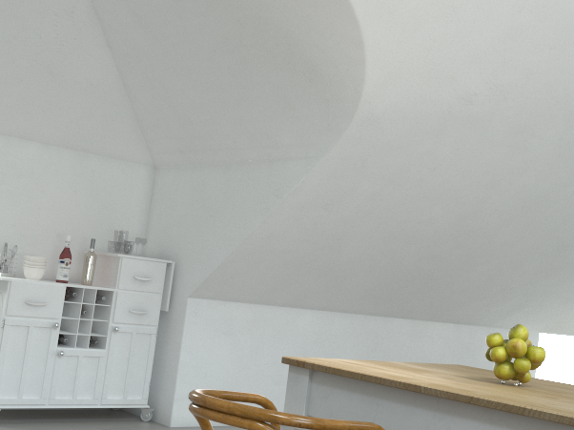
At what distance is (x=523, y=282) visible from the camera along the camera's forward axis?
7.61 m

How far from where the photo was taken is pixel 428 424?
2.56 m

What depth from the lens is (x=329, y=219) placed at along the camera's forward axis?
5763 mm

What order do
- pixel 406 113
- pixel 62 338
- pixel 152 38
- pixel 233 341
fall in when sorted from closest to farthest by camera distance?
pixel 406 113 → pixel 152 38 → pixel 62 338 → pixel 233 341

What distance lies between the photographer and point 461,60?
15.6 ft

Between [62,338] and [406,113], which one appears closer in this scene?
[406,113]

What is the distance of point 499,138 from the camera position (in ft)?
18.1

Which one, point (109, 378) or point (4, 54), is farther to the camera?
point (109, 378)

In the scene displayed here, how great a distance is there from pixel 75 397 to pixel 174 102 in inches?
82.1

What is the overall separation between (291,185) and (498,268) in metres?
2.64

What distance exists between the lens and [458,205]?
610 cm

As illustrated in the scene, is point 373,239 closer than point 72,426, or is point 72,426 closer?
point 72,426

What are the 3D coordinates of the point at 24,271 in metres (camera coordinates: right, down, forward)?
(-1.74, 0.37, 5.78)

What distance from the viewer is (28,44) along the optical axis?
550 cm

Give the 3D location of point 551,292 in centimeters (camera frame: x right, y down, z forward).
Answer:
(255, 75, 799)

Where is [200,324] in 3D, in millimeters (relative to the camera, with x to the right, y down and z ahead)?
(-616, 788, 6153)

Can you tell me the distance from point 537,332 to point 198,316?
13.9ft

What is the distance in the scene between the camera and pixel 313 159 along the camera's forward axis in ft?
17.2

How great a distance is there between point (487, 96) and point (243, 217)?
180 centimetres

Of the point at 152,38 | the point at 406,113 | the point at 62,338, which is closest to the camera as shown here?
the point at 406,113

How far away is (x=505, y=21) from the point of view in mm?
4579

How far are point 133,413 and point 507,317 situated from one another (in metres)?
3.78

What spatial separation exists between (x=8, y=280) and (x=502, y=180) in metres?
3.42
